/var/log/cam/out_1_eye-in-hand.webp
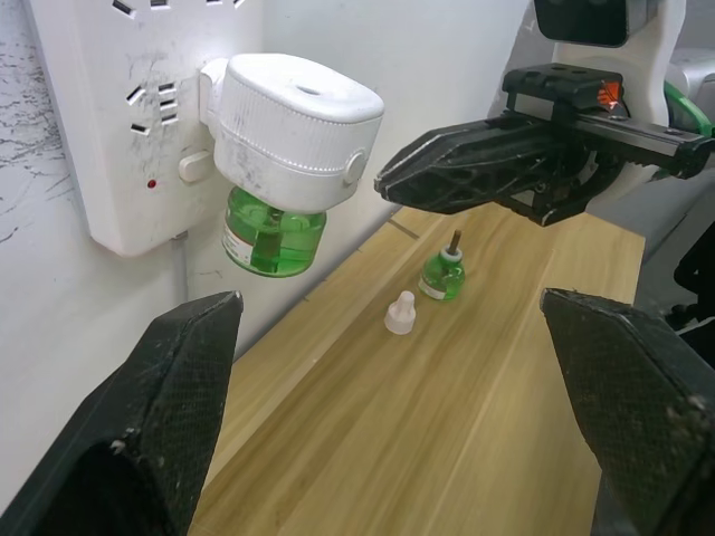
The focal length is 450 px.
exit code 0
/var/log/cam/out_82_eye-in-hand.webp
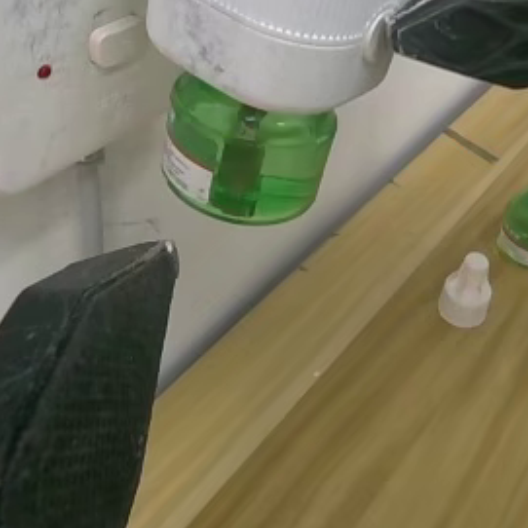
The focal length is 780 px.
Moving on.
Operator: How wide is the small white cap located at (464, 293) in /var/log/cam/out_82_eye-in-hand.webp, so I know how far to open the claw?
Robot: roughly 2.6 cm
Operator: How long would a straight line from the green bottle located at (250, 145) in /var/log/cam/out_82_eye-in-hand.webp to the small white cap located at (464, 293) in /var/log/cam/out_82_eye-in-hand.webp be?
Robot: roughly 24.8 cm
